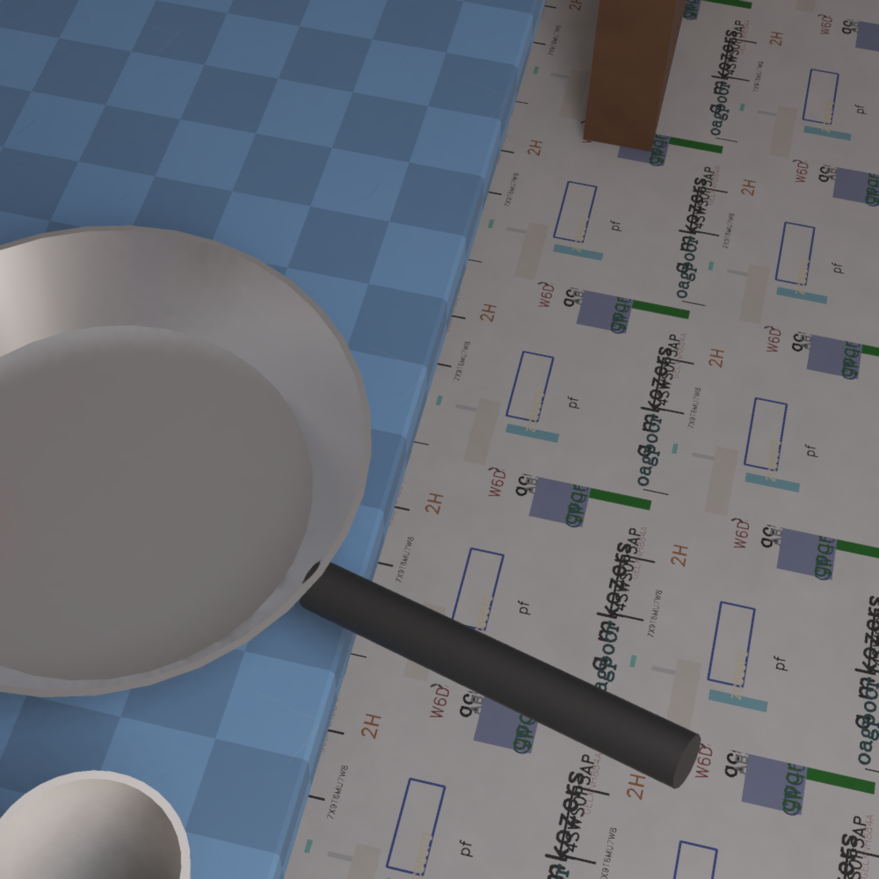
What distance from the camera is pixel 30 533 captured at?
76.1 centimetres

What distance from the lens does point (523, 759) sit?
1616 millimetres

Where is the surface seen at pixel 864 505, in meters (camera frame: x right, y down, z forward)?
(0.435, 0.068, 1.775)

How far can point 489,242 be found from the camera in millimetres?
1963

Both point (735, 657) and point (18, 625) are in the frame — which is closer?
point (18, 625)

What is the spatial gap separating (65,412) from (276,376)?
0.098m

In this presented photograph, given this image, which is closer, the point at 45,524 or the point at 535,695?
the point at 535,695

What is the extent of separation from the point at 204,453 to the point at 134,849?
0.682 ft

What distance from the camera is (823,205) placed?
2.000 meters

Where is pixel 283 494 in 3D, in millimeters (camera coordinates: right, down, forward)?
(-70, 25, 774)

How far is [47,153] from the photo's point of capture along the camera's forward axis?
891 mm

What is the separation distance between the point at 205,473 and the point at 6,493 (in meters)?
0.088

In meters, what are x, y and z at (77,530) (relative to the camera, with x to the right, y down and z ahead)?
(-0.159, 0.040, 0.762)

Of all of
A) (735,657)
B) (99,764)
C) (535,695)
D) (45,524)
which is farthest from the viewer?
(735,657)

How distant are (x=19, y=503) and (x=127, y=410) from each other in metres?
0.066

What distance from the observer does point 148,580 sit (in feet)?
2.458

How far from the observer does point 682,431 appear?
1823mm

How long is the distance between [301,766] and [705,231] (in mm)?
1369

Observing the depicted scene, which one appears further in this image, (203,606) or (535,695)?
(203,606)

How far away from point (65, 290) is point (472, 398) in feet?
3.445

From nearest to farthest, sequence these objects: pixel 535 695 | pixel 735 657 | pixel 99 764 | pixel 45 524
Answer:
pixel 535 695, pixel 99 764, pixel 45 524, pixel 735 657

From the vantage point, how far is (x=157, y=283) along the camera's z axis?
2.673ft

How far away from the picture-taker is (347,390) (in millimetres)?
764
